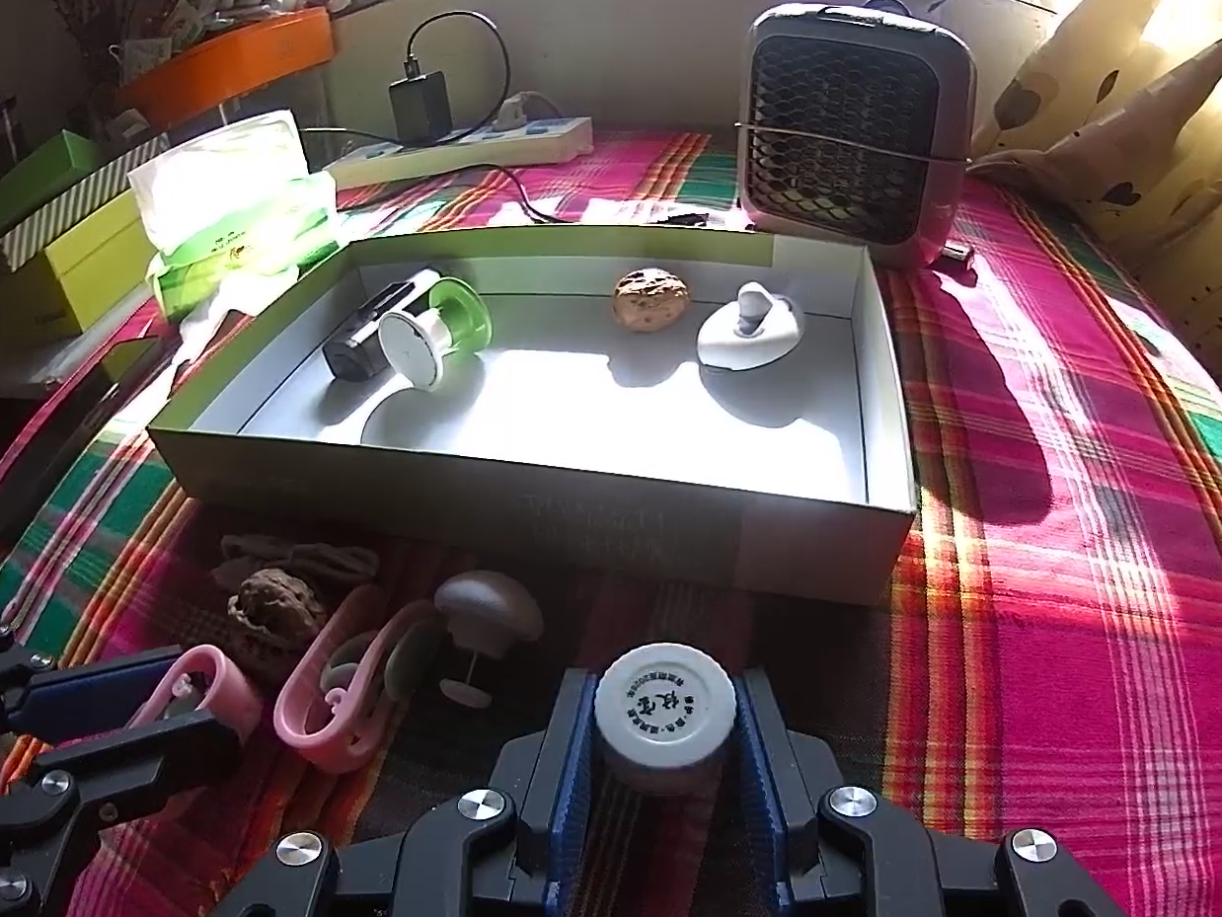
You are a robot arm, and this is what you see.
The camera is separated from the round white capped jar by 4 inches.
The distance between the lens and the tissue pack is 11 inches.
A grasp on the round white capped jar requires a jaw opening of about 1 inch.
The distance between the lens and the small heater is 9 inches.
